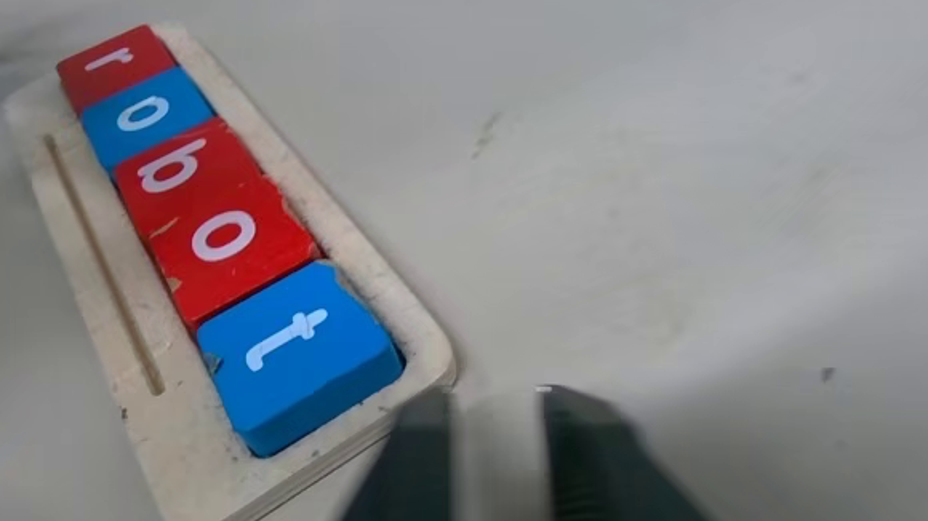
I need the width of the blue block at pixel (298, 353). Around 3.0 centimeters, I'd say.
